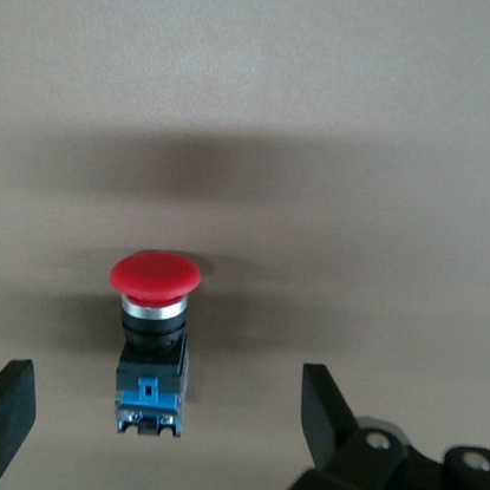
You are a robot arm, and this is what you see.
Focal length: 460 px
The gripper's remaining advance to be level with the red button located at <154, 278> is 1.3 in.
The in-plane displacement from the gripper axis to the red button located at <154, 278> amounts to 0.4 in to the left and 1.1 in up.
